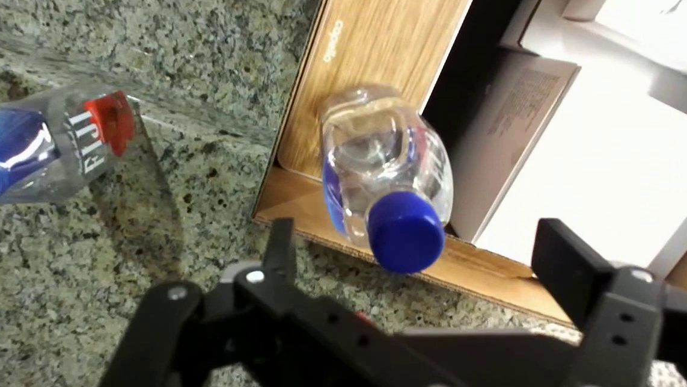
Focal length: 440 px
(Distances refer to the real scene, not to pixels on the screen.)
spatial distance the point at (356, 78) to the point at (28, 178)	22 centimeters
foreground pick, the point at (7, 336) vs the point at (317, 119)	The point at (317, 119)
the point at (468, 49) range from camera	38 centimeters
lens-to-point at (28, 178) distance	25 centimeters
